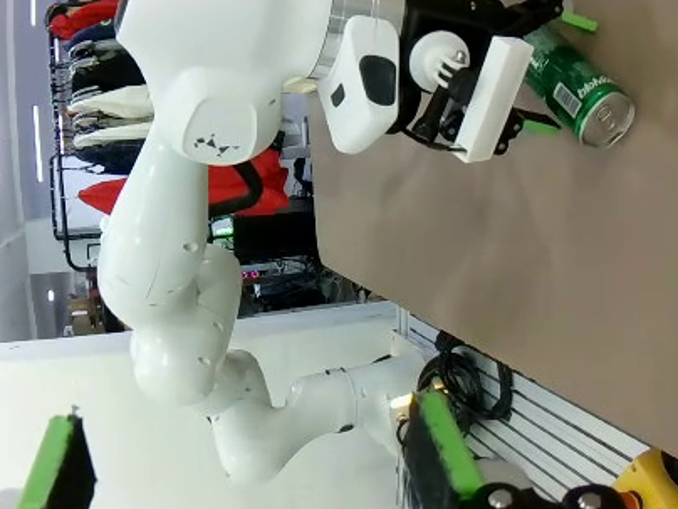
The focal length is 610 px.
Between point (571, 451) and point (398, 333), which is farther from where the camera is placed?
point (398, 333)

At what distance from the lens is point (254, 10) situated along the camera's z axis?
1.128ft

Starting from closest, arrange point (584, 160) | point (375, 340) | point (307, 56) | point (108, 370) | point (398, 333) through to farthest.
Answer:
point (307, 56)
point (584, 160)
point (398, 333)
point (108, 370)
point (375, 340)

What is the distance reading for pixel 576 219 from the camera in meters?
0.497

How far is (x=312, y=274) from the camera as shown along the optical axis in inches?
157.22

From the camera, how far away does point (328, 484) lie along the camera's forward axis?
2.115 m

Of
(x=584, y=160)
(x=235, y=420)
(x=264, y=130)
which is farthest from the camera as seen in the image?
(x=235, y=420)

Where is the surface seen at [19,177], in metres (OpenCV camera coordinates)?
(-3.156, -0.757, 5.385)

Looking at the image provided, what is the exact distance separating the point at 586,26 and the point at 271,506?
201.4 cm

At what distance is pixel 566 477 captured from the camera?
737mm

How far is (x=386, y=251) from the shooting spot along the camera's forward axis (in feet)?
2.923

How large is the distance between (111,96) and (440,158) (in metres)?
1.490

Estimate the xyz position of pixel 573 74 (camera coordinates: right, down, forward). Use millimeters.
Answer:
(175, -129, 411)

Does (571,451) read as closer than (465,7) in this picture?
No

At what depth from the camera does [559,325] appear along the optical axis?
0.533m

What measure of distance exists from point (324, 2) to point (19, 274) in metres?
5.975

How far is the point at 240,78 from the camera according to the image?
37.8cm

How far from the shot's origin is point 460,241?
27.10 inches

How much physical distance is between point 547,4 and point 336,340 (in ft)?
6.107

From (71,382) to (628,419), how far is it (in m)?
1.820

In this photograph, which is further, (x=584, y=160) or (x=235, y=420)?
(x=235, y=420)

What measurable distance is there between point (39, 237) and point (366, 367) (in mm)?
5457

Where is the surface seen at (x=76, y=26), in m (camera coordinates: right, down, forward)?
(-0.985, -0.873, 2.036)
